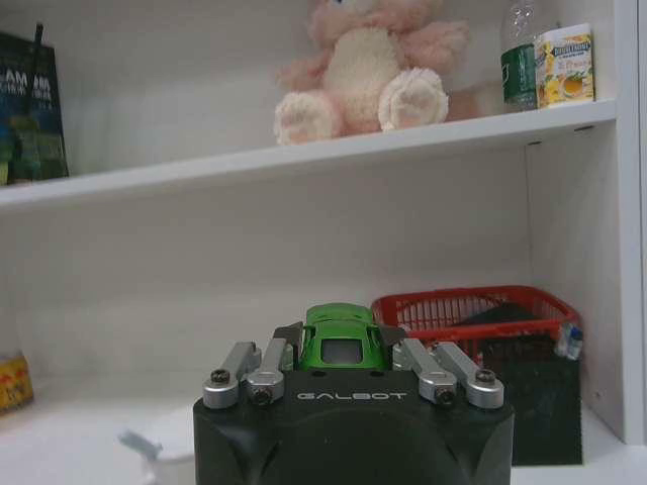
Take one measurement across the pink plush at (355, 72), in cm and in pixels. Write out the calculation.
Actual span ≈ 21.6 cm
Opposite edges: (280, 72), (448, 72)
Span in the image = 448 - 280 = 168 px
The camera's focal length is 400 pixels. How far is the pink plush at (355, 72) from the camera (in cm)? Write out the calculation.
Distance = focal length · actual span / span in the image = 400 · 21.6 / 168 = 51.4 cm
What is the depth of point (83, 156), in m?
0.702
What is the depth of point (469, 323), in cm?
59.4
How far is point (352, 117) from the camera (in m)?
0.483
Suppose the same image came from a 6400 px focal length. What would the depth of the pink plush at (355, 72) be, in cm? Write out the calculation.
Distance = focal length · actual span / span in the image = 6400 · 21.6 / 168 = 822.9 cm
